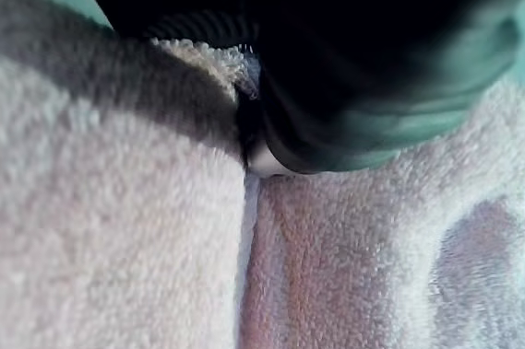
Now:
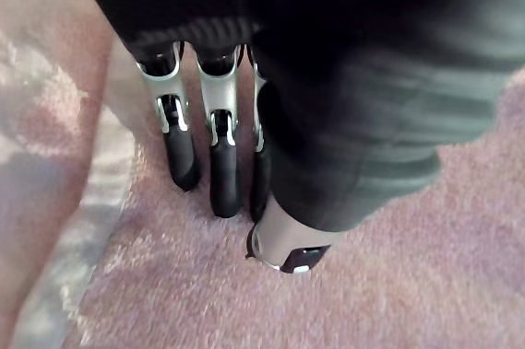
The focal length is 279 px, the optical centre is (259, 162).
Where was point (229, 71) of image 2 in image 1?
moved
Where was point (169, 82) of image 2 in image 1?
moved
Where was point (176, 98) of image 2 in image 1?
moved
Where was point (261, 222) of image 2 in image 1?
on the gripper
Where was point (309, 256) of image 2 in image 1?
on the gripper
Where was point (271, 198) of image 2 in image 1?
on the gripper
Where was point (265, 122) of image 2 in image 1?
on the gripper
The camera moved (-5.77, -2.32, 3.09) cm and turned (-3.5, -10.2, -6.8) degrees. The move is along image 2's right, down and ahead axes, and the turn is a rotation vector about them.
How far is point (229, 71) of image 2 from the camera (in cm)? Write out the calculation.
Match in image 1: it moved, so can't triangulate
Depth by eye ≈ 12.6 cm
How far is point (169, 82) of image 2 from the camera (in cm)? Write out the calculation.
Match in image 1: it moved, so can't triangulate
Depth by eye ≈ 12.4 cm
